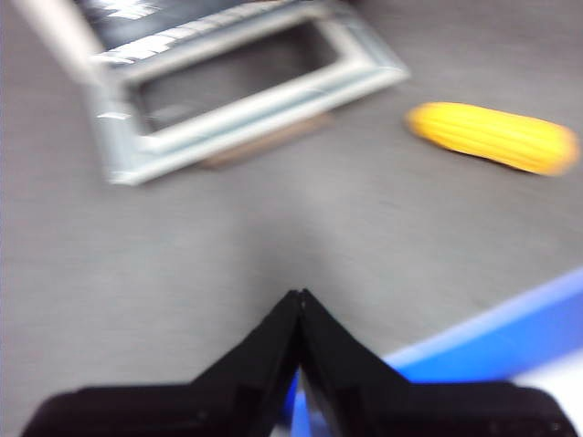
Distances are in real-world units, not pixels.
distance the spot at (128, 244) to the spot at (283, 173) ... 16 centimetres
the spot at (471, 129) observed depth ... 38 centimetres
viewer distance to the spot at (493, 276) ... 34 centimetres
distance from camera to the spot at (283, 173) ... 42 centimetres
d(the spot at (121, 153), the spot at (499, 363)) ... 36 centimetres
